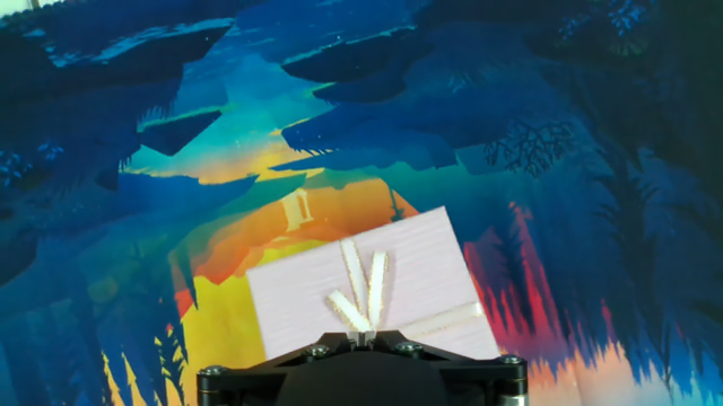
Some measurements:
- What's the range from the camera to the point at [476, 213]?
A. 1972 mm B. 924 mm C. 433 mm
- C.
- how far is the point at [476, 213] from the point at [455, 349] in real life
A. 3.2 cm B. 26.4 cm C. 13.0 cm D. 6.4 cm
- C.
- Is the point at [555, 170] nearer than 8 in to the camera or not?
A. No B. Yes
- A.
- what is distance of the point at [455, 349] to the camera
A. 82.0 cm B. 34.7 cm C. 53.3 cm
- B.
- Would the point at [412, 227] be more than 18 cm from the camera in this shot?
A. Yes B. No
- A.
